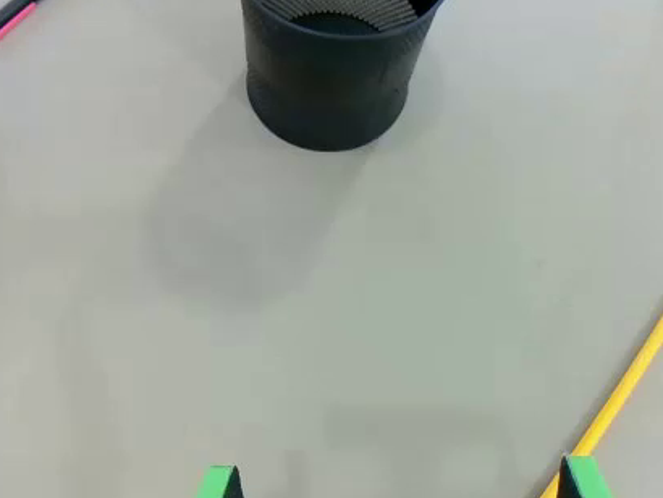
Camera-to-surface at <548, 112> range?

Approximately 30.1 cm.

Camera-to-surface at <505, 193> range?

Approximately 28.7 cm.

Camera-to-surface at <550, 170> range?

Approximately 29.2 cm.

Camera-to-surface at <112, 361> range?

Approximately 25.7 cm.

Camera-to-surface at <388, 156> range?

Approximately 28.8 cm.

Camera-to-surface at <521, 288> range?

Approximately 27.5 cm.

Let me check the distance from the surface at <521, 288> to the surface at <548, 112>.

~10.2 cm

